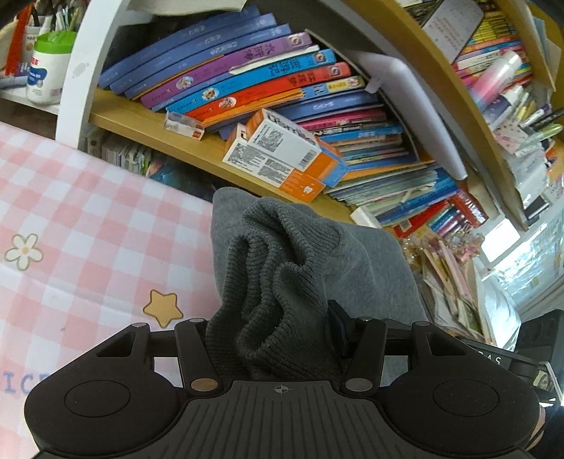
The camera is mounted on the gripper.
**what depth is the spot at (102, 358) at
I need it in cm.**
6.1 cm

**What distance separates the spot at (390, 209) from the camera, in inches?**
19.9 in

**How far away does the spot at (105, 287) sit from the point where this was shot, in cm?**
17.6 cm

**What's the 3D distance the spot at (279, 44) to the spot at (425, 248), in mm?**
472 mm

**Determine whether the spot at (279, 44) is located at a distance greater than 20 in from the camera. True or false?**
false

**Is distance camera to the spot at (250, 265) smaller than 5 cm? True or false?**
false

